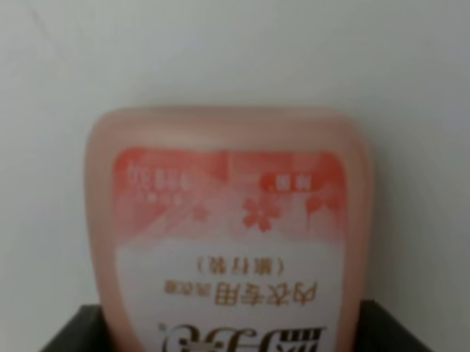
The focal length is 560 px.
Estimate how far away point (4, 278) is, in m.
0.143
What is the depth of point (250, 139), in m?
0.101
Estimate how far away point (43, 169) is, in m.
0.136
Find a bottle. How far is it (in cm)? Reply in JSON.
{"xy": [229, 232], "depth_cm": 10.3}
